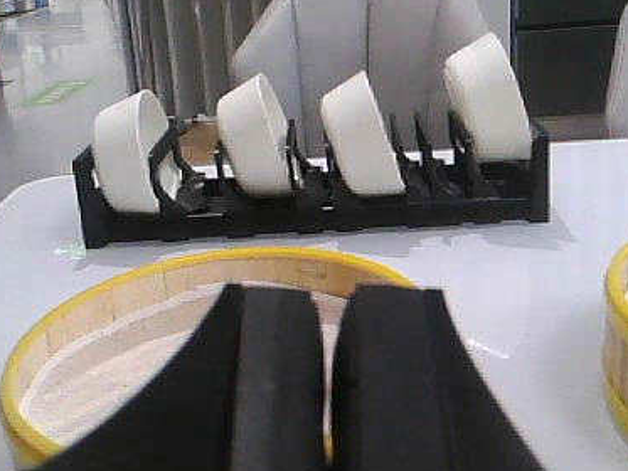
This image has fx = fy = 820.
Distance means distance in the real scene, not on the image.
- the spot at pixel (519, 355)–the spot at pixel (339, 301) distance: 11.6 cm
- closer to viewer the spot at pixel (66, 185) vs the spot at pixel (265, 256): the spot at pixel (265, 256)
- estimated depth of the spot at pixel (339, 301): 51.5 cm
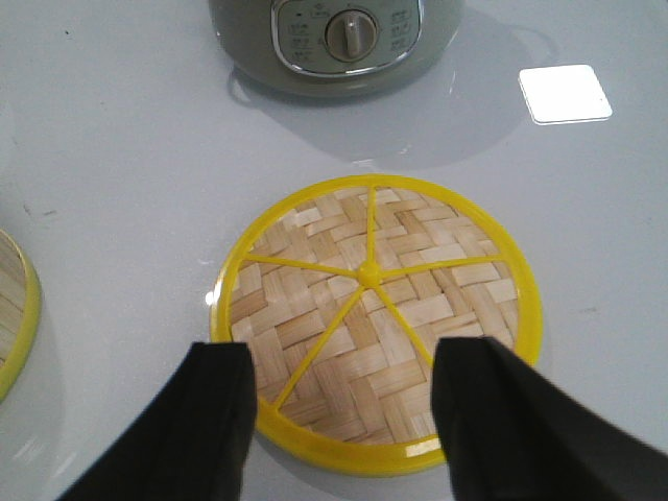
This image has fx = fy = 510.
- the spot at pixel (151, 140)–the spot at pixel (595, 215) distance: 38.5 cm
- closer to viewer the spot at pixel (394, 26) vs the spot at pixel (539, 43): the spot at pixel (394, 26)
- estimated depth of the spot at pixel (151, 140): 47.8 cm
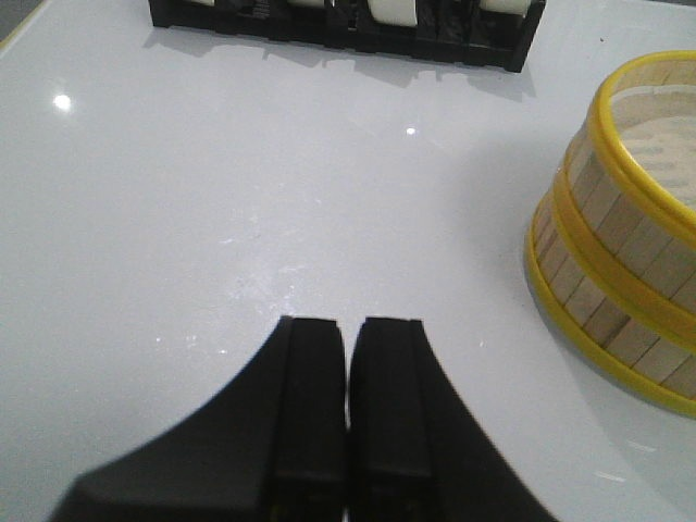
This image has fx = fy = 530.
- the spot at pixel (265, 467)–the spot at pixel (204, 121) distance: 44.9 cm
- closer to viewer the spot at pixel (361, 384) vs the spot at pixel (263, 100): the spot at pixel (361, 384)
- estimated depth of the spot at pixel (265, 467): 7.0 cm
